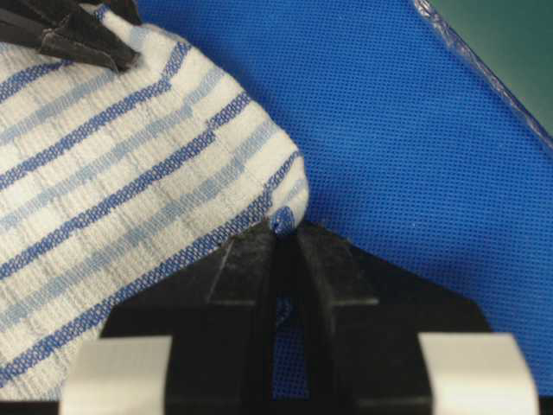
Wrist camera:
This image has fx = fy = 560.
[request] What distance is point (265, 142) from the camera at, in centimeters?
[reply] 16.5 centimeters
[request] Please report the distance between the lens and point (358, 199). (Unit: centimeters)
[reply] 15.4 centimeters
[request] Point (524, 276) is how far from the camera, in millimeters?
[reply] 146 millimeters
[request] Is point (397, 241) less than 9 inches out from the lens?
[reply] yep
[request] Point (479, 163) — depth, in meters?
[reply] 0.154 meters
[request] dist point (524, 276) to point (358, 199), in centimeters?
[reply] 4.7 centimeters
